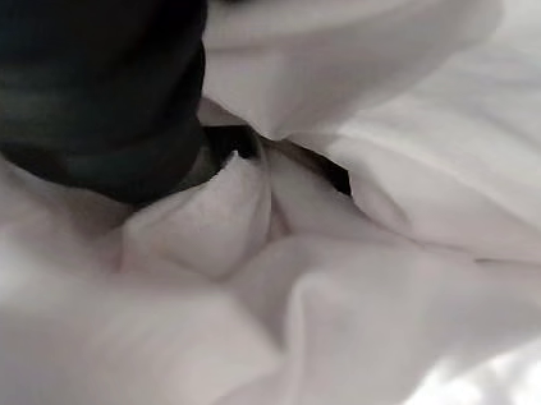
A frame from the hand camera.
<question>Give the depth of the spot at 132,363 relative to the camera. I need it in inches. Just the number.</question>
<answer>3.5</answer>
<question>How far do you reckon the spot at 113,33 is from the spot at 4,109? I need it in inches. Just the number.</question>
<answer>1.1</answer>
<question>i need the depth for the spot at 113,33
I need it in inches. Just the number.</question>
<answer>2.5</answer>
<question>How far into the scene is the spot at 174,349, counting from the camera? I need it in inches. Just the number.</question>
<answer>3.6</answer>
